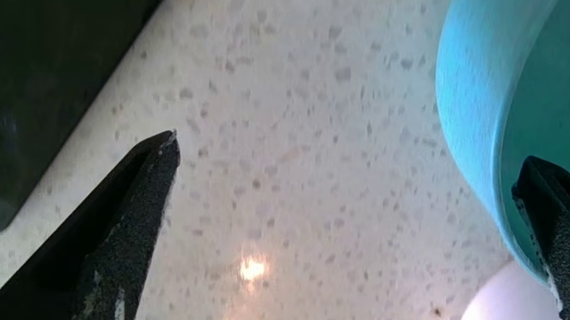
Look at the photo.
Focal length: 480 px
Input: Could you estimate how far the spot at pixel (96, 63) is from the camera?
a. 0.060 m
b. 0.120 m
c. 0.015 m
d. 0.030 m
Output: b. 0.120 m
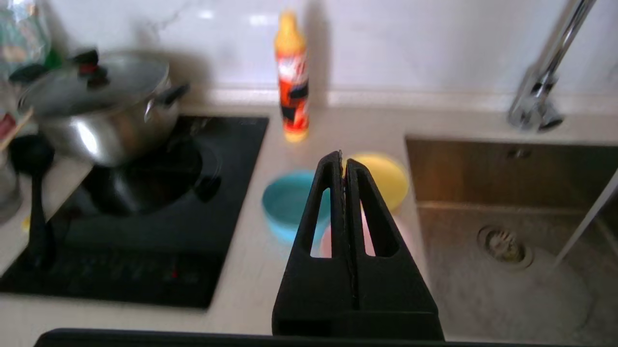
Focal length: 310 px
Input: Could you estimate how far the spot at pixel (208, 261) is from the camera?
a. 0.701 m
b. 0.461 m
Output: b. 0.461 m
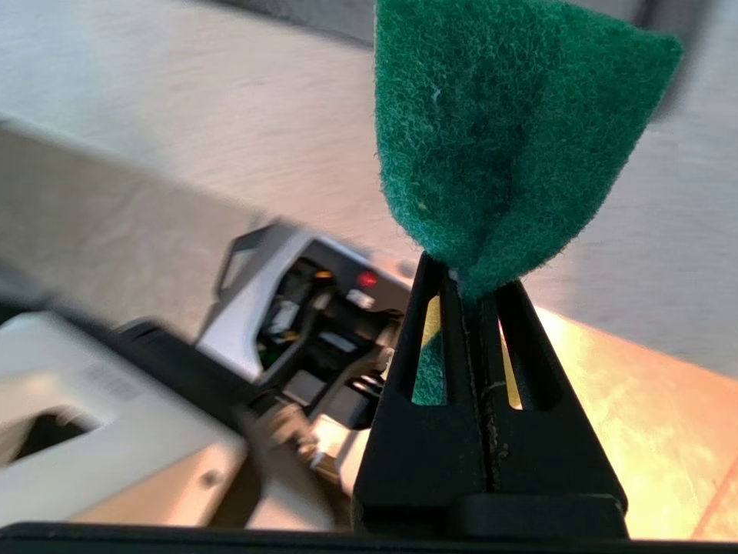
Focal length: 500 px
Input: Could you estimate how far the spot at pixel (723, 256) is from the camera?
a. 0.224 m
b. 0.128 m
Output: a. 0.224 m
